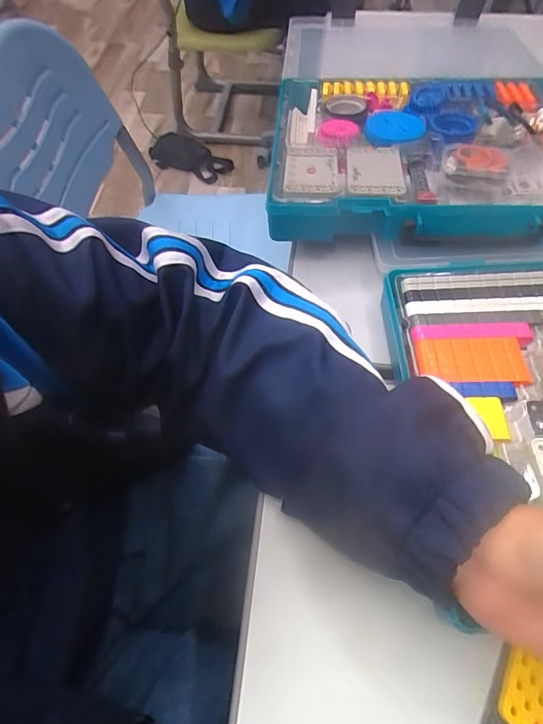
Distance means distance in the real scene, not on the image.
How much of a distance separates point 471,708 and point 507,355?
21.8 centimetres

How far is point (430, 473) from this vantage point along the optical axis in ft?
0.68

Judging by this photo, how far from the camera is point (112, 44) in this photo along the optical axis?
6.468ft

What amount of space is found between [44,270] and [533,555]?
0.28 metres

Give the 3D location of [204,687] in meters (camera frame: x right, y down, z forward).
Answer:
(-0.058, 0.280, 0.353)

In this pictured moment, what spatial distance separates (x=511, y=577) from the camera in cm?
18.5

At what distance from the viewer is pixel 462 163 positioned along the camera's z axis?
1.269 feet

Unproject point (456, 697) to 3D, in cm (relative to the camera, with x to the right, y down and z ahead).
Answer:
(10.5, 19.0, 23.2)

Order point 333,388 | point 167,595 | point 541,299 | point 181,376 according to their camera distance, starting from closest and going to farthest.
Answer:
point 333,388 → point 181,376 → point 541,299 → point 167,595

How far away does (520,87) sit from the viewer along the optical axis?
0.46 metres

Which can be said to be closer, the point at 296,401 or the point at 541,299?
the point at 296,401

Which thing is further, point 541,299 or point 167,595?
point 167,595

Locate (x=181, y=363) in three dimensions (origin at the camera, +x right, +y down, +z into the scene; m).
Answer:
(-0.063, 0.001, 0.286)

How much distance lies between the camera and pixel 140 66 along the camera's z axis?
1.86m

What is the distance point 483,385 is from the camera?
286 millimetres

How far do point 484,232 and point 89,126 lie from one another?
69.6cm

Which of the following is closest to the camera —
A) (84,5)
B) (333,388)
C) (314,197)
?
(333,388)

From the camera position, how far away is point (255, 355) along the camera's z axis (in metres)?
0.28

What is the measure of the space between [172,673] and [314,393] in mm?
297

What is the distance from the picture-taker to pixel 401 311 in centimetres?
32.6

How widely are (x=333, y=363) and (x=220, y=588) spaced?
0.906 ft

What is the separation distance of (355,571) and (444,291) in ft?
0.72

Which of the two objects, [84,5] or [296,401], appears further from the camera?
[84,5]
